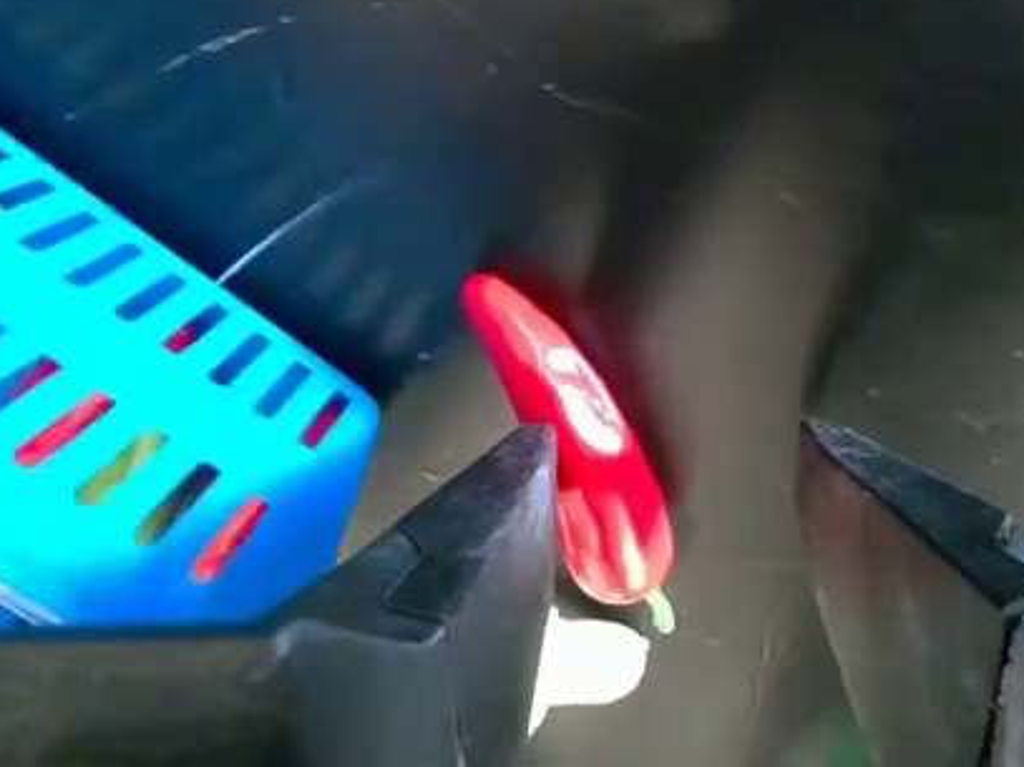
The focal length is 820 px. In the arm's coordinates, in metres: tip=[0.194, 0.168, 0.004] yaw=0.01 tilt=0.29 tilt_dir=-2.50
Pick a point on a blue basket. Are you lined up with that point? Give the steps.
Blue basket: at (21, 365)
Spot straight below the gripper: (704, 397)
Error right in the image ≈ -0.080 m
Error up in the image ≈ 0.015 m
Image right, in the arm's axes = (cos(yaw), sin(yaw)) = (cos(0.01), sin(0.01)) = (1.000, 0.010)
Image up, in the arm's axes = (-sin(yaw), cos(yaw)) = (-0.010, 1.000)
Move = error right * image right + error up * image up = -0.080 * (1.000, 0.010) + 0.015 * (-0.010, 1.000) = (-0.080, 0.014) m
Goal = tip + move = (0.194, 0.168) + (-0.080, 0.014) = (0.114, 0.182) m
Distance to move = sqrt((-0.080)^2 + 0.014^2) = 0.081 m
Lined up (within 0.02 m)? 0.081 >= 0.02, so no
